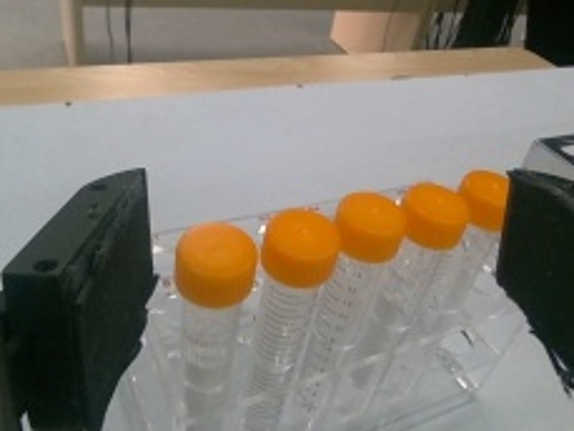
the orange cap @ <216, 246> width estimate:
1.9 centimetres
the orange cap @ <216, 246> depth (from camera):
13.8 centimetres
